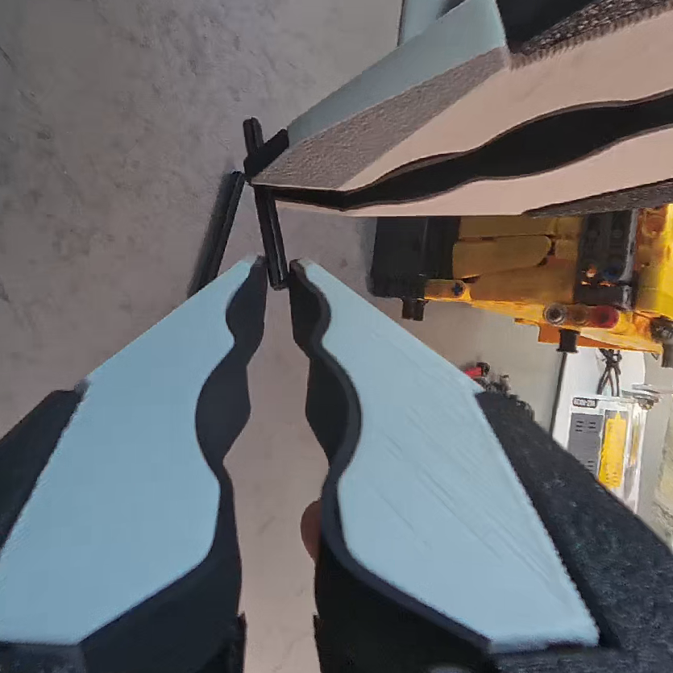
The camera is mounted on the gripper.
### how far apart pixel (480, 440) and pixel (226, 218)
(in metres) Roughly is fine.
0.14 m

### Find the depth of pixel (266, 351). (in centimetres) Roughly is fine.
23 cm

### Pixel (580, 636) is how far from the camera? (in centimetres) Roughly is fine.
7 cm

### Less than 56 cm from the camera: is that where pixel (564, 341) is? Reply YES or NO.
YES

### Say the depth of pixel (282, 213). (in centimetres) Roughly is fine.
23 cm

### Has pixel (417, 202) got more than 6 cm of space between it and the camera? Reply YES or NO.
YES

